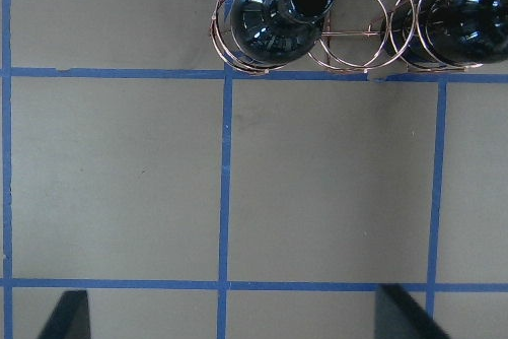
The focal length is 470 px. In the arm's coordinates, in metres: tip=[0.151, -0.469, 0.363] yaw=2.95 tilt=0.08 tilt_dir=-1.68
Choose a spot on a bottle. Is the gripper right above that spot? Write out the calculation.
Bottle: pixel (271, 23)
Where the gripper would land: (208, 170)
Offset right in the picture: about 0.043 m
Offset up in the picture: about 0.126 m
Picture right, in the arm's axes = (cos(yaw), sin(yaw)) = (cos(2.95), sin(2.95)) = (-0.982, 0.190)
Picture up, in the arm's axes = (-sin(yaw), cos(yaw)) = (-0.190, -0.982)
Move = offset right * picture right + offset up * picture up = 0.043 * (-0.982, 0.190) + 0.126 * (-0.190, -0.982) = (-0.066, -0.116) m
Target = tip + move = (0.151, -0.469) + (-0.066, -0.116) = (0.085, -0.585) m
Length of the move = sqrt((-0.066)^2 + (-0.116)^2) = 0.133 m
Lined up (within 0.02 m)? 0.133 >= 0.02, so no
